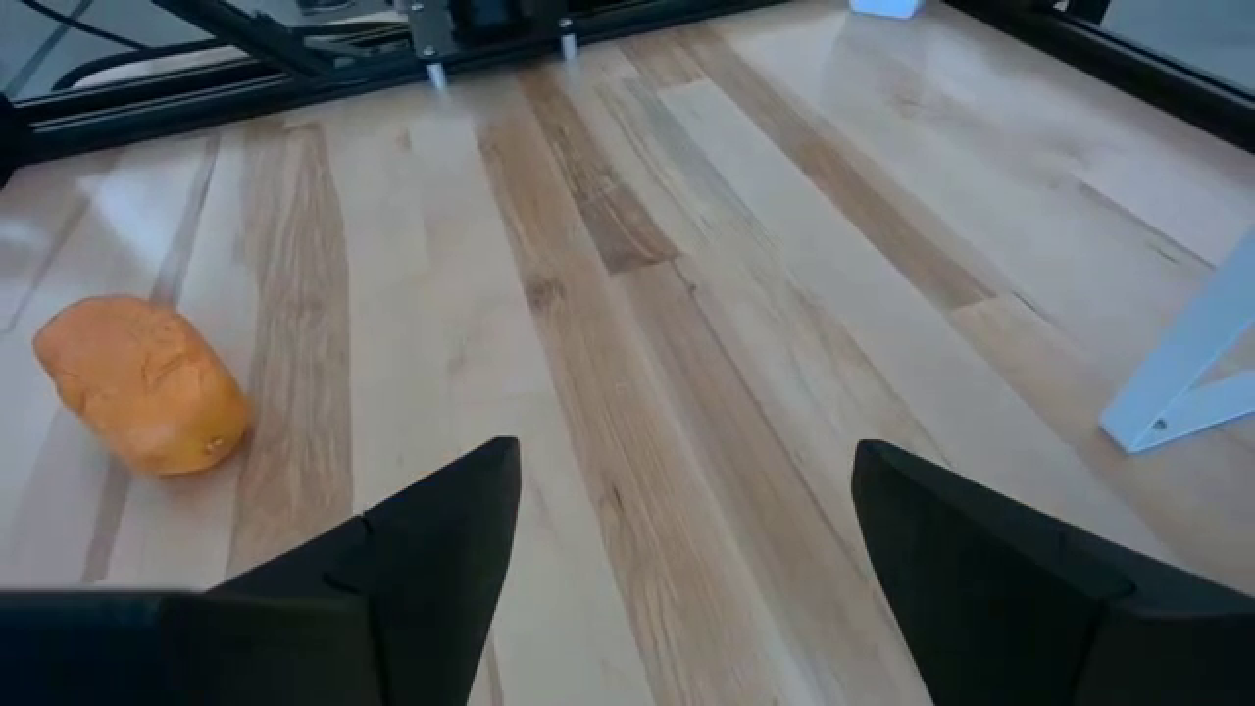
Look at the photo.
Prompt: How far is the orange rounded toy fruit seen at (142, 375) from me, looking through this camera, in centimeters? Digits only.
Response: 23.0

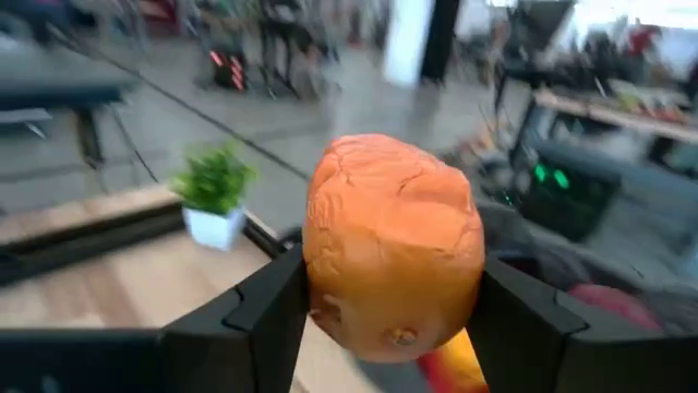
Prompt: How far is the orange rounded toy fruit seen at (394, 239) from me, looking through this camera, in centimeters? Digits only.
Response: 8.0

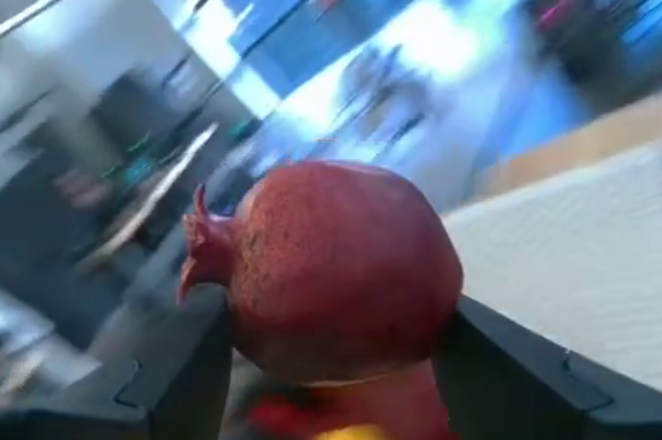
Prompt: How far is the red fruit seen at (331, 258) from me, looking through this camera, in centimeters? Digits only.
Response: 8.6

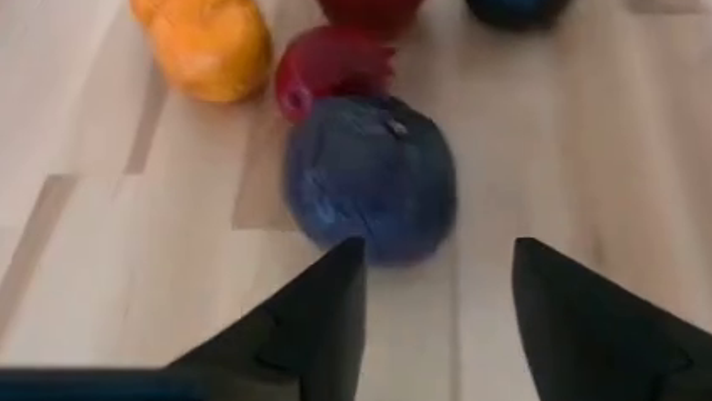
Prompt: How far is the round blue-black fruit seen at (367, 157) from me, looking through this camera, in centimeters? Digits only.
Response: 17.0

